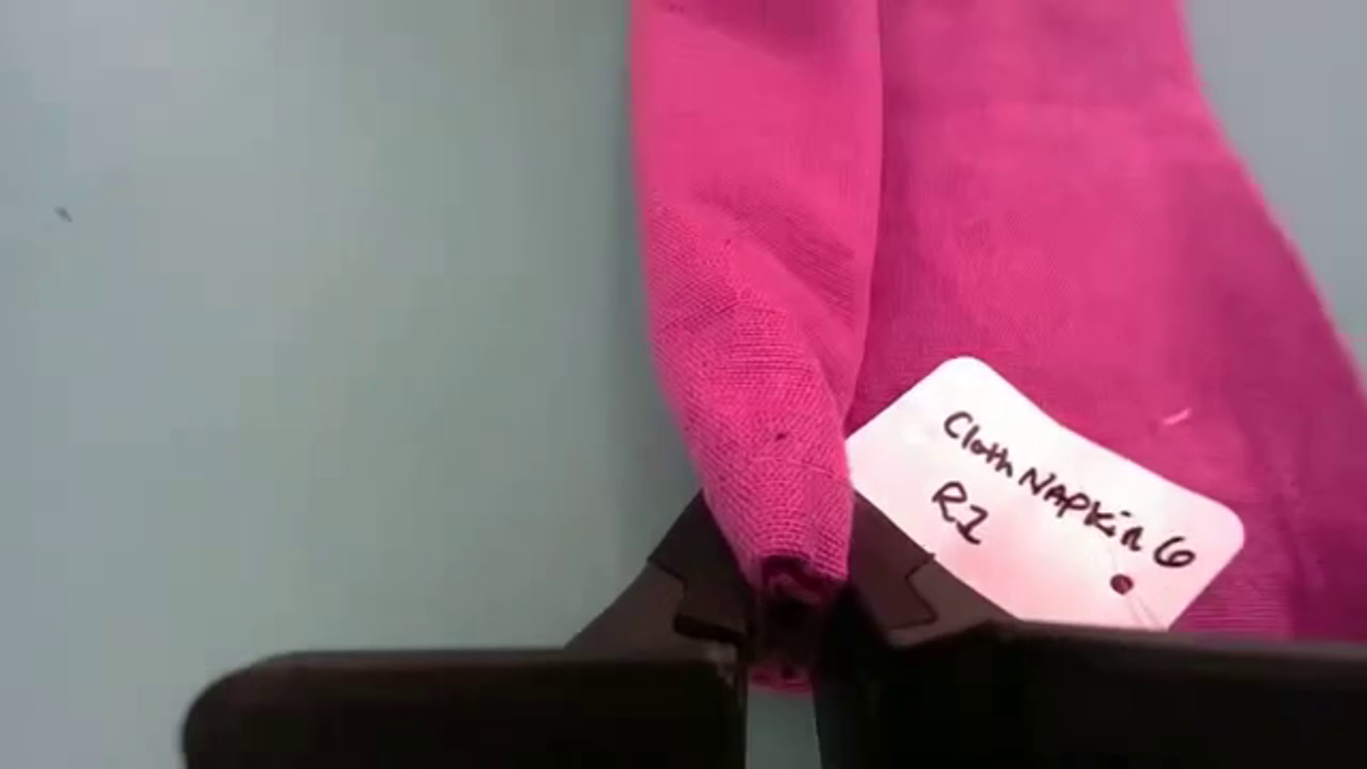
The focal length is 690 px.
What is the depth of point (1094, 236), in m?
0.14
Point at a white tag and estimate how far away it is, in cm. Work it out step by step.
Position in the image: (1041, 520)
Edge pixels: (876, 418), (1191, 604)
Apparent size = √((1191 − 876)² + (604 − 418)²) = 366 px
Actual size ≈ 5.9 cm
Distance from the camera = focal length × actual size ÷ apparent size = 690 × 5.9 ÷ 366 = 11.1 cm
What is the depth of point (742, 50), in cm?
14.1
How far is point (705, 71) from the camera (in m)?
0.14
